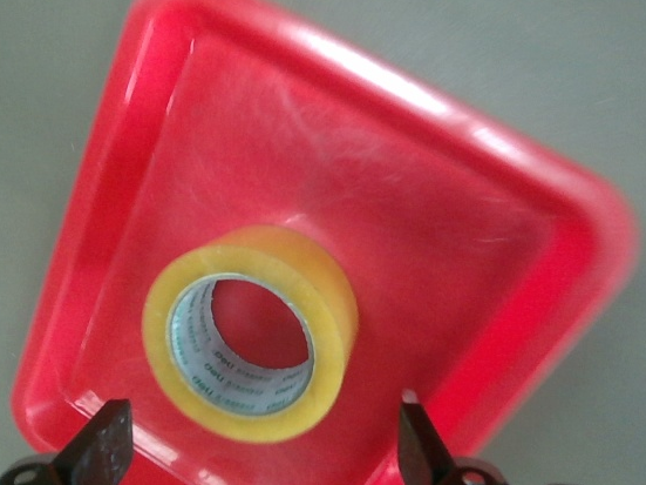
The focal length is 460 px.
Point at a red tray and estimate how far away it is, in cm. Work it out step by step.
Location: (480, 247)
Edges: (73, 194), (504, 417)
Span in pixels = √((504 − 73)² + (417 − 194)²) = 485 px
Actual span ≈ 26.4 cm
Depth = focal length × actual span / span in pixels = 460 × 26.4 / 485 = 25.0 cm
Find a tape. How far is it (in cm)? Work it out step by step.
Location: (247, 402)
Edges: (158, 383), (352, 292)
Span in pixels = √((352 − 158)² + (383 − 292)²) = 214 px
Actual span ≈ 12.0 cm
Depth = focal length × actual span / span in pixels = 460 × 12.0 / 214 = 25.8 cm
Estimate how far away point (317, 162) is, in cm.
24.9
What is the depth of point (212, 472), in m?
0.33
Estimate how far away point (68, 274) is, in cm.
27.8
